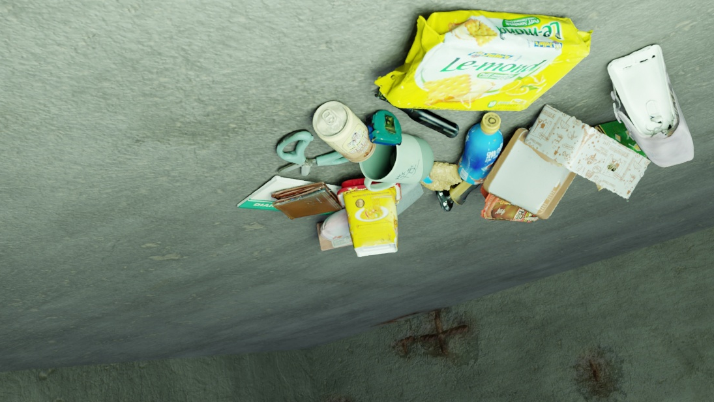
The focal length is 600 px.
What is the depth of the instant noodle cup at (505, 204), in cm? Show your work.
Edge pixels: (512, 136), (525, 221)
Real size parallel to the image plane ≈ 17.0 cm
Size in pixels = √((525 - 512)² + (221 - 136)²) = 86 px
Distance from the camera = focal length × real size / size in pixels = 600 × 17.0 / 86 = 118.6 cm
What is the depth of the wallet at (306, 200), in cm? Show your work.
Edge pixels: (273, 206), (336, 195)
Real size parallel to the image plane ≈ 11.8 cm
Size in pixels = √((336 - 273)² + (206 - 195)²) = 64 px
Distance from the camera = focal length × real size / size in pixels = 600 × 11.8 / 64 = 110.6 cm
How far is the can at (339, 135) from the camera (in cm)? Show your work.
Edge pixels: (318, 107), (369, 157)
Real size parallel to the image plane ≈ 10.5 cm
Size in pixels = √((369 - 318)² + (157 - 107)²) = 71 px
Distance from the camera = focal length × real size / size in pixels = 600 × 10.5 / 71 = 88.7 cm
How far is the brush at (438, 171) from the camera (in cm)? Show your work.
Edge pixels: (364, 179), (461, 179)
Real size parallel to the image plane ≈ 18.0 cm
Size in pixels = 461 - 364 = 97 px
Distance from the camera = focal length × real size / size in pixels = 600 × 18.0 / 97 = 111.3 cm
